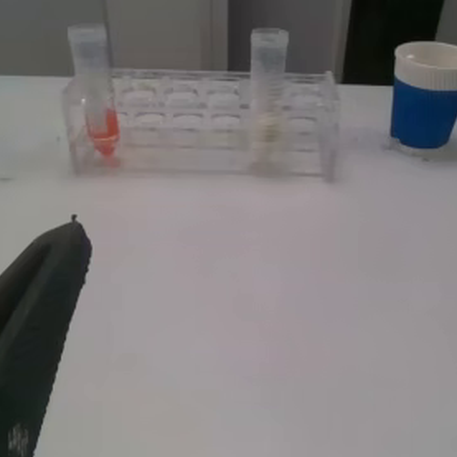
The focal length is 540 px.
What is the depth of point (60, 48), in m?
1.347
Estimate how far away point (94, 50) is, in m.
0.443
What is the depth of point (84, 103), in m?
0.468
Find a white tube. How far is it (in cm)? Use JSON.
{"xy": [266, 80], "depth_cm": 45.7}
